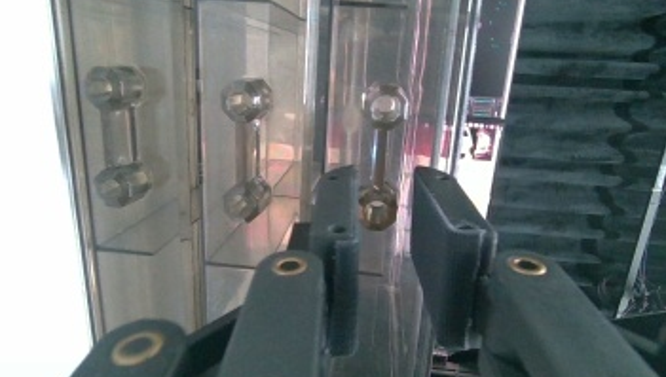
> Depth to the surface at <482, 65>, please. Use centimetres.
155.8 centimetres
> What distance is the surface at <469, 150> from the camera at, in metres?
1.659 metres
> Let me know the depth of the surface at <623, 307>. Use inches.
87.9 inches
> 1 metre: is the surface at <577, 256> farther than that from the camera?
Yes
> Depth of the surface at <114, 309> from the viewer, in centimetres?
10.9 centimetres
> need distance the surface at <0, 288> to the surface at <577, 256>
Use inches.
99.6 inches
